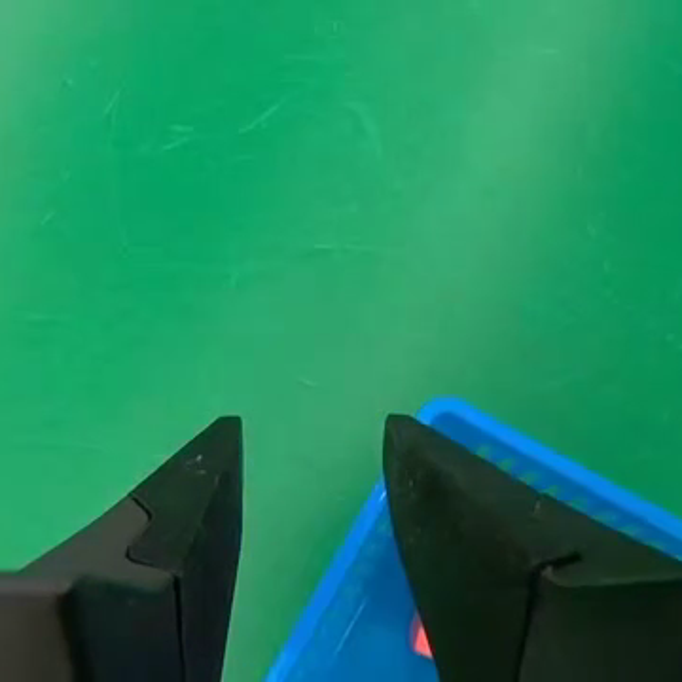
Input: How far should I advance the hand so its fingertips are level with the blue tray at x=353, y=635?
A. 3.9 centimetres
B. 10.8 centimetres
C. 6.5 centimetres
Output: C
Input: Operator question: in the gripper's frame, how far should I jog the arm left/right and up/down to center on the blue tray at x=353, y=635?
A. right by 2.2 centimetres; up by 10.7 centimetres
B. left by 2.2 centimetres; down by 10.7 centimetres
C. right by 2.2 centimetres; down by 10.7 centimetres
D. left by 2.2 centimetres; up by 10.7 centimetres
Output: C
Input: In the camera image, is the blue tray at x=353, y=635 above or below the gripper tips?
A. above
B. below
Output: B
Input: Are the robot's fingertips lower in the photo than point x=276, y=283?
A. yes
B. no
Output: A
